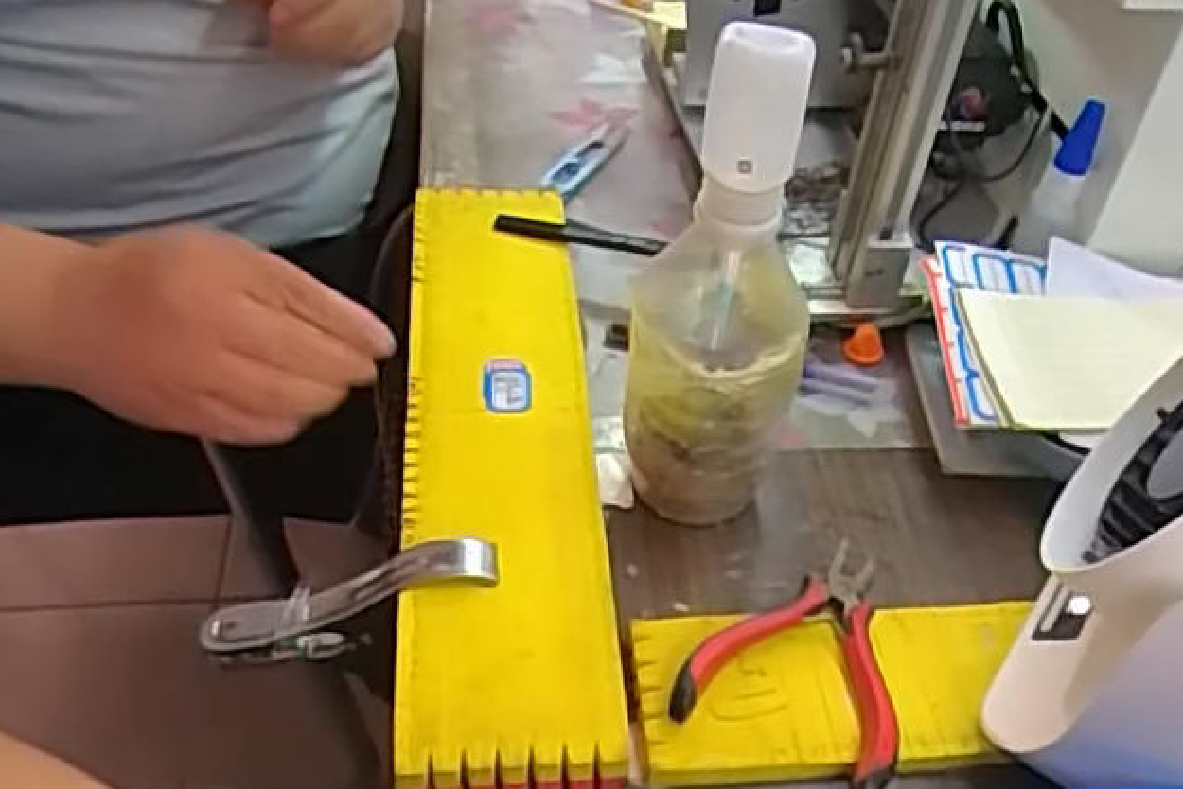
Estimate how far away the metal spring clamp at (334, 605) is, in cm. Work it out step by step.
Endpoints: (204, 652), (496, 557)
Real size ≈ 12.3 cm
Apparent size = √((496 - 204)² + (652 - 557)²) = 307 px
Focal length ≈ 1160 px
Depth = focal length · real size / apparent size = 1160 · 12.3 / 307 = 46.5 cm
